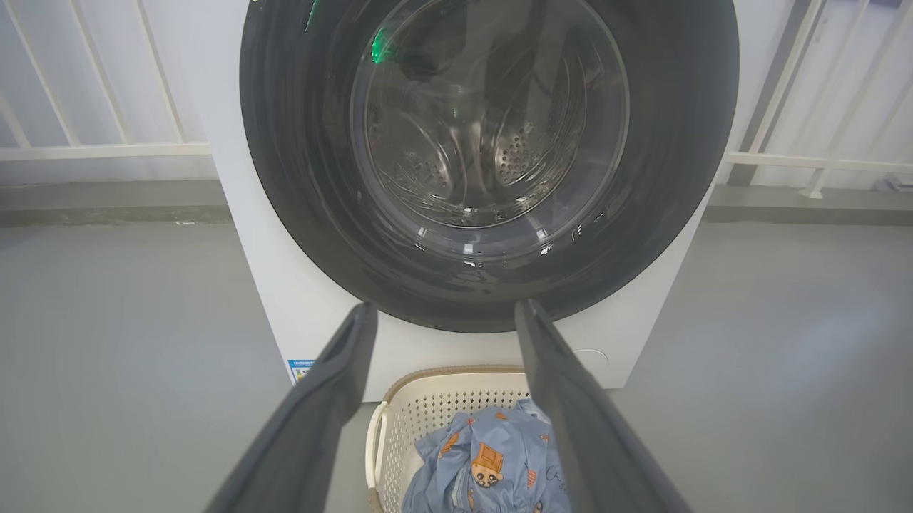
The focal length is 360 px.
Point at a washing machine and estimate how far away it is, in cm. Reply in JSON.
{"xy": [467, 144], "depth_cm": 44.0}
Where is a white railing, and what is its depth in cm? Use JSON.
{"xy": [128, 148], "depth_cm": 102.0}
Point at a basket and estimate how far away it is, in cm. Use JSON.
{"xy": [436, 392], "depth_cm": 52.4}
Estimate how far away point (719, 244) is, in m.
1.14
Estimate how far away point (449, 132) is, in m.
0.43
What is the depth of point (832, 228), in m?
1.26
